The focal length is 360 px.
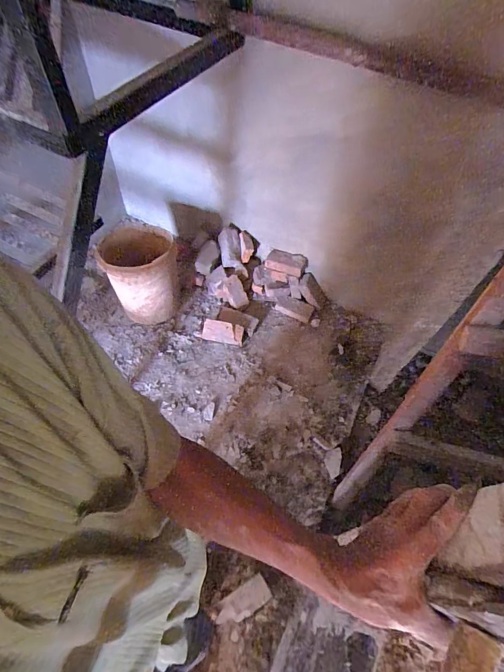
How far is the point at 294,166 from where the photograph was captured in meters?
1.411

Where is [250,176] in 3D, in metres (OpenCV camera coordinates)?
(-0.006, -0.674, 1.513)

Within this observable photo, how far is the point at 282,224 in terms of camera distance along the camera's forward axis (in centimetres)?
160.4

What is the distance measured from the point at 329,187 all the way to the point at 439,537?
1338mm

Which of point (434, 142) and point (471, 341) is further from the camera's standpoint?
point (434, 142)

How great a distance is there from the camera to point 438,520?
0.317 meters

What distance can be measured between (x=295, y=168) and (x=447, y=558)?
4.599 feet

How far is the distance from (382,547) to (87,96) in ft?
5.138

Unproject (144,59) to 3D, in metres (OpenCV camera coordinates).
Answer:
(-0.375, -0.960, 1.240)

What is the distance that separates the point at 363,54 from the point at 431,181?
47.6cm

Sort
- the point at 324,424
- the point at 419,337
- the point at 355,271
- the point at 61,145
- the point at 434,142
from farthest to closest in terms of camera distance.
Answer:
1. the point at 355,271
2. the point at 324,424
3. the point at 419,337
4. the point at 434,142
5. the point at 61,145

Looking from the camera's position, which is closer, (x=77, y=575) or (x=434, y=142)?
(x=77, y=575)

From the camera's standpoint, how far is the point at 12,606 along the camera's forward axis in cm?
20.2

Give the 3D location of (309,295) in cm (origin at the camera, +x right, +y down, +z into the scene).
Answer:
(27.1, -18.8, 167.5)

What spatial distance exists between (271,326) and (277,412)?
0.422 meters

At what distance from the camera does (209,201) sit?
1.673 m

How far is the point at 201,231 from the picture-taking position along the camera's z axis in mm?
1715

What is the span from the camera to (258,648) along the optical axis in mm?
1025

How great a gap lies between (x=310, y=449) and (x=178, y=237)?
3.809ft

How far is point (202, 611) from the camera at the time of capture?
1.070m

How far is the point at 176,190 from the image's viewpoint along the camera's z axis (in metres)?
1.685

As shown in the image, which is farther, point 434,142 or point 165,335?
point 165,335

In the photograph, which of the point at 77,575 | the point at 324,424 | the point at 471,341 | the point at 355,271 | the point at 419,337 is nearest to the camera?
the point at 77,575
